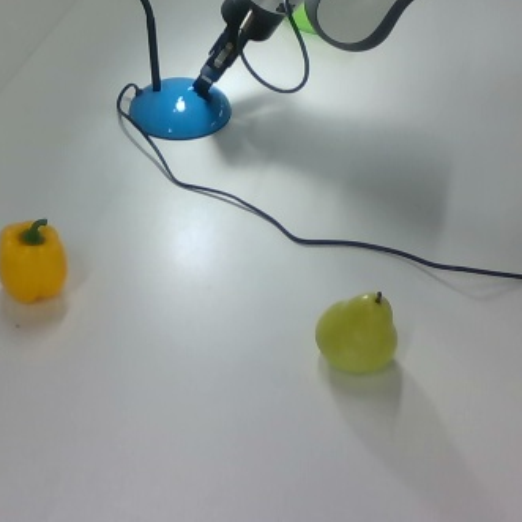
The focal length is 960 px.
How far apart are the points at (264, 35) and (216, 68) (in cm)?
7.1
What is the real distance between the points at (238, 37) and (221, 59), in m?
0.035
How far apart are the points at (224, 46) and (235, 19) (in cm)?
4.0
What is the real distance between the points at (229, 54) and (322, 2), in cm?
20.4
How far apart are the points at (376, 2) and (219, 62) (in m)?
0.253
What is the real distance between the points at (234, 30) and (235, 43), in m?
0.017
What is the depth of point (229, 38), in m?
1.193
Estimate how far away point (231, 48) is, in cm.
120.0
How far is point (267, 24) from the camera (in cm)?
117.1
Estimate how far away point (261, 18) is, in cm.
116.2
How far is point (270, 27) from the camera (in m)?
1.179
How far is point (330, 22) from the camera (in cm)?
102.2
